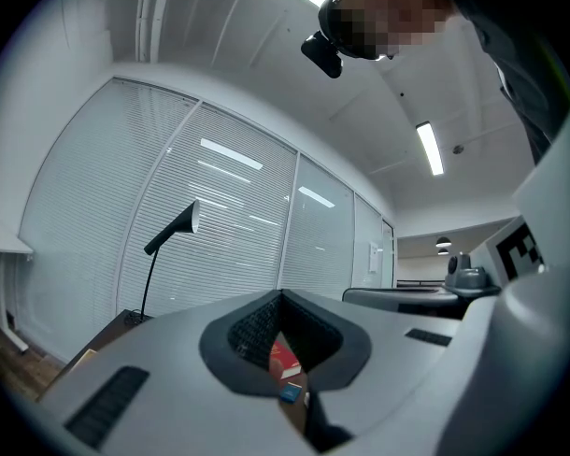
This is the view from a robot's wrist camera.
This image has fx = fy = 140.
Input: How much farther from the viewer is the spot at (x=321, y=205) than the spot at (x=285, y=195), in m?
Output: About 0.25 m
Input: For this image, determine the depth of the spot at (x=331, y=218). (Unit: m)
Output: About 1.53 m
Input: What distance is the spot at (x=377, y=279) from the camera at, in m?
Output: About 2.08 m
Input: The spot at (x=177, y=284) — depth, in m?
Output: About 0.68 m
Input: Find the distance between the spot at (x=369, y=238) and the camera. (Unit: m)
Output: About 2.04 m
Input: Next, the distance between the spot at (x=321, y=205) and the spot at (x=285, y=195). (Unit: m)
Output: About 0.46 m
